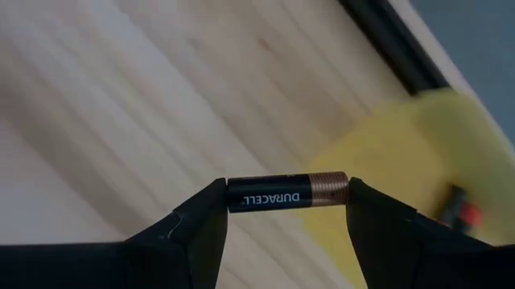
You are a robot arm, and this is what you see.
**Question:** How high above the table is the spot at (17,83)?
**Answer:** 0.0 cm

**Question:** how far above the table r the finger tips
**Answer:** 11.9 cm

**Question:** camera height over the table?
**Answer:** 22.4 cm

